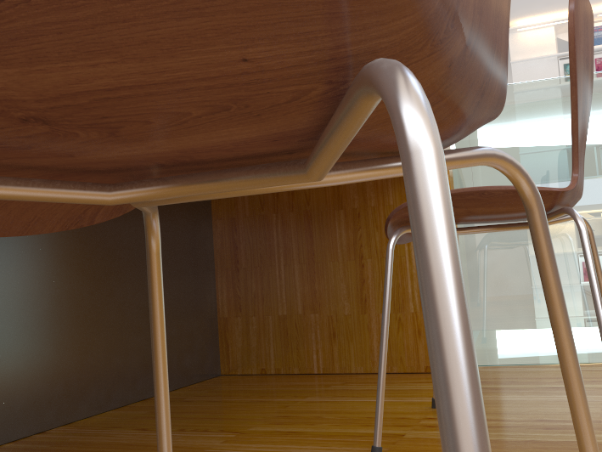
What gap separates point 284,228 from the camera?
218 centimetres

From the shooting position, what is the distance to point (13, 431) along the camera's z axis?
1.49 metres

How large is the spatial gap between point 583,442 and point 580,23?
0.79 metres

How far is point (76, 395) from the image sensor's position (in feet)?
5.45

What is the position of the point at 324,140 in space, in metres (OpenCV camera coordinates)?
(0.01, -0.04, 0.32)

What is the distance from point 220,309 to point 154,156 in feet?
6.28

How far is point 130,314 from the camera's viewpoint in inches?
73.3

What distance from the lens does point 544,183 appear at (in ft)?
6.67

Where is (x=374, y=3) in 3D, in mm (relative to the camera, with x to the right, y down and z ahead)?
(25, -74, 248)

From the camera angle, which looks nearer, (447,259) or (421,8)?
(447,259)

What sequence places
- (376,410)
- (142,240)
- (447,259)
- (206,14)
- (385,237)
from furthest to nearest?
(385,237) > (142,240) > (376,410) > (206,14) > (447,259)

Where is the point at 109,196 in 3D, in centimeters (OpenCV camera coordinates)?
(-11, -2, 41)

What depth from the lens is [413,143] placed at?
0.21 m

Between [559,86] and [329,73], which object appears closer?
[329,73]

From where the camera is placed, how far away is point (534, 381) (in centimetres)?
177

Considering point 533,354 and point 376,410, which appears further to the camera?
point 533,354

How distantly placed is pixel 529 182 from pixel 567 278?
64.5 inches

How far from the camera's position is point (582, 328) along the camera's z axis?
1.99 metres

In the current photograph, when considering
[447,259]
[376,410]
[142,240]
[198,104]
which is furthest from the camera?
[142,240]

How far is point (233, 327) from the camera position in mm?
2237

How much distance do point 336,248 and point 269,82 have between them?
6.08ft

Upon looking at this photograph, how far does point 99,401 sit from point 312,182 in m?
1.48

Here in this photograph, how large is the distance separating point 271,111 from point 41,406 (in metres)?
1.43
